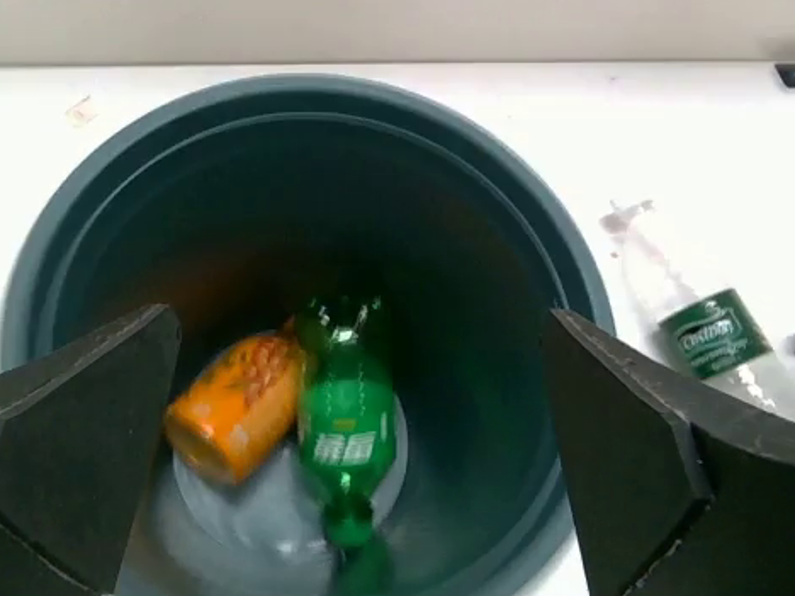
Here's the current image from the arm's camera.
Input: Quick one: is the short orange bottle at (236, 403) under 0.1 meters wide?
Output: yes
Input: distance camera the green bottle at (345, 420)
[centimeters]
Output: The green bottle at (345, 420) sits about 40.2 centimeters away.
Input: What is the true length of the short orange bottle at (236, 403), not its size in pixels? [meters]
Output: I'd put the short orange bottle at (236, 403) at 0.098 meters.
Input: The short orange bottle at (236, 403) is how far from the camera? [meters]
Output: About 0.403 meters from the camera.
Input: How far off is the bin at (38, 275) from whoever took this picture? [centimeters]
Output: Its depth is about 25.0 centimeters.
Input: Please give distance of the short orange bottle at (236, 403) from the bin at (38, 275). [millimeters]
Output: Around 179 millimeters.
